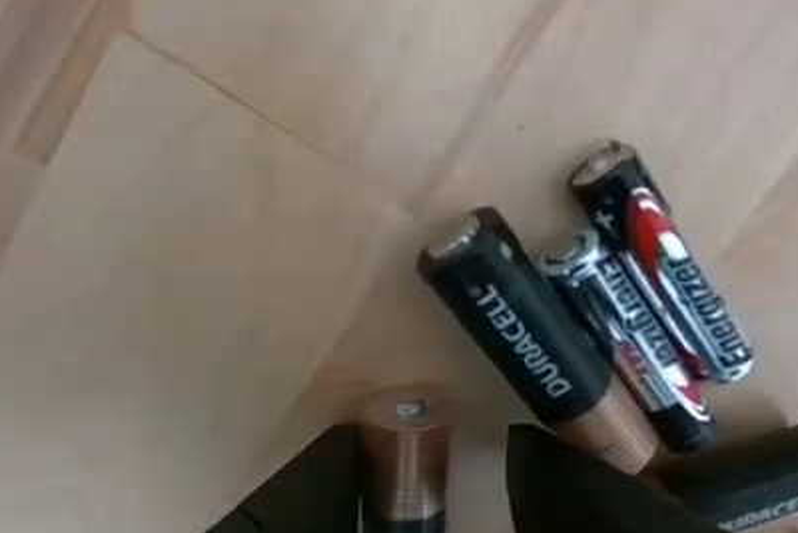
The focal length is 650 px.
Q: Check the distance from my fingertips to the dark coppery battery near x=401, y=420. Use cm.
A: 1.8 cm
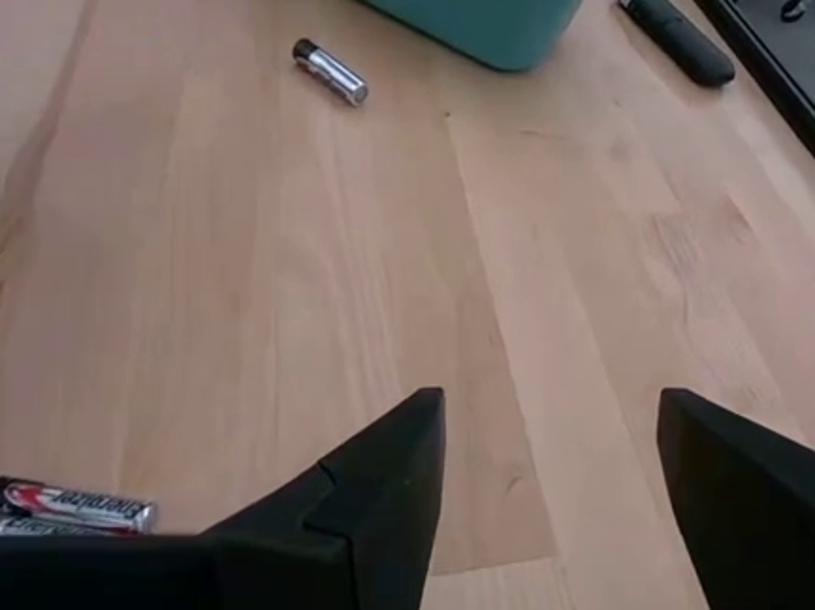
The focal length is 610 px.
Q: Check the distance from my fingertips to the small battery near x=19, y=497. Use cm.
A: 16.3 cm
